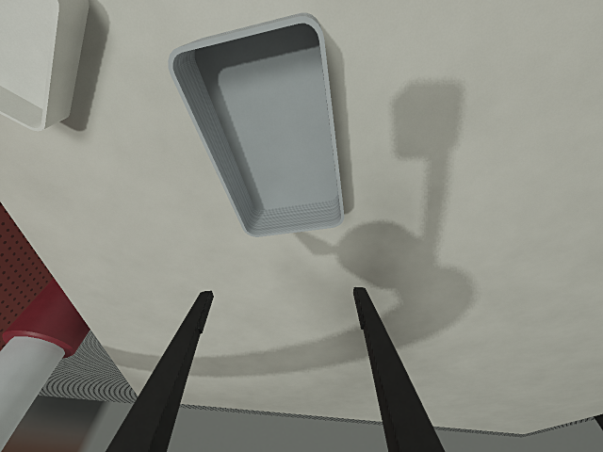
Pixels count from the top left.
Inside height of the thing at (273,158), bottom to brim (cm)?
roughly 3 centimeters
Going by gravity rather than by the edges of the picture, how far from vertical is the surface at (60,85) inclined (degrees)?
roughly 0°
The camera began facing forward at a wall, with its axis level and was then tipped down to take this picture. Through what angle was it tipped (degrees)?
roughly 48°
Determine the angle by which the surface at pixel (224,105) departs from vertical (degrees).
roughly 90°
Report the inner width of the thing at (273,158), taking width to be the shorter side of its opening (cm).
roughly 7 centimeters
